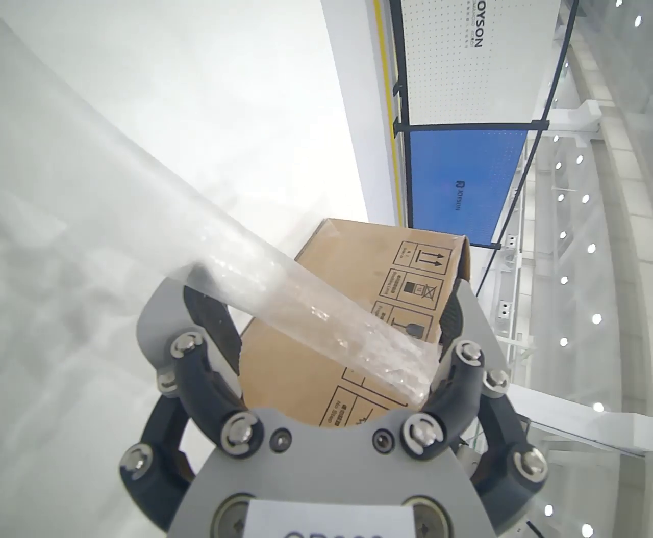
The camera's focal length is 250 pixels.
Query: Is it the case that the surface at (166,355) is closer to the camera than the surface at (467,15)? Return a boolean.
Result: true
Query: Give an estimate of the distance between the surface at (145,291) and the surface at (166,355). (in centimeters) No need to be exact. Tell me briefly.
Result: Estimated: 9 cm.
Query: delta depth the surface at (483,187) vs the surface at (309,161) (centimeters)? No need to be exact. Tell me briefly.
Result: Just about 209 cm.
